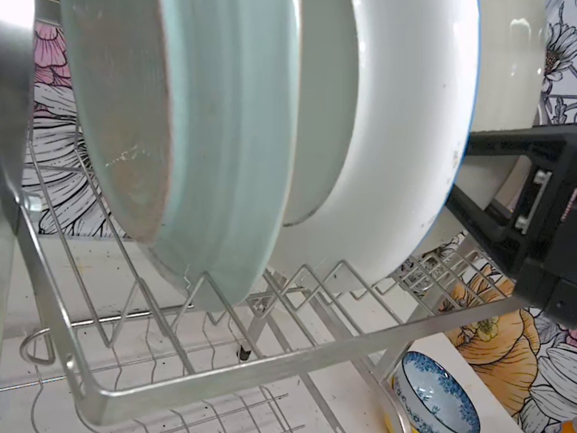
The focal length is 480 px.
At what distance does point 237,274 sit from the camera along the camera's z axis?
16.1cm

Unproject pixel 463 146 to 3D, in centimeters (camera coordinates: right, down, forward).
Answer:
(6.2, -2.3, 17.0)

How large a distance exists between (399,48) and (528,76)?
88 mm

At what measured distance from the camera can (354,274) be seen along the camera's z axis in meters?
0.212

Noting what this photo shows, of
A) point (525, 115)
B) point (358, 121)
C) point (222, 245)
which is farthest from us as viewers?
point (525, 115)

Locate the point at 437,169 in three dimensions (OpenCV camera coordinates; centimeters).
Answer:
(5.4, -1.5, 17.3)

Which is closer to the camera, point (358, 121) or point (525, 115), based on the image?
point (358, 121)

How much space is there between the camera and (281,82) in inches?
4.92

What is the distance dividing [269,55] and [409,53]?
67mm

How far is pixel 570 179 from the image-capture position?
0.189 m

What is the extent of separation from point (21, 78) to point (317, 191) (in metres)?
0.113

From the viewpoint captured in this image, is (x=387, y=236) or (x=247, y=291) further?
(x=387, y=236)

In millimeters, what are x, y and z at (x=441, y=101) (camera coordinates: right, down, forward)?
(53, -37, 166)

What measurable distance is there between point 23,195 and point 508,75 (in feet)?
0.646

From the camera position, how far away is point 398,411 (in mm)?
408

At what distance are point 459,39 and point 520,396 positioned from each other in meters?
0.789

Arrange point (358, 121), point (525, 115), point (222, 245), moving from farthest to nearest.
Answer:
point (525, 115) → point (358, 121) → point (222, 245)

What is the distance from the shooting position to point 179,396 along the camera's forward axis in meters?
0.123

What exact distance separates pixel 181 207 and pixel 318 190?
6.6cm

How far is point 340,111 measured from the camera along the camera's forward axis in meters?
0.188

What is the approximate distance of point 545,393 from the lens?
752mm

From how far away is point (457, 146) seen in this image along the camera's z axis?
17.0 cm
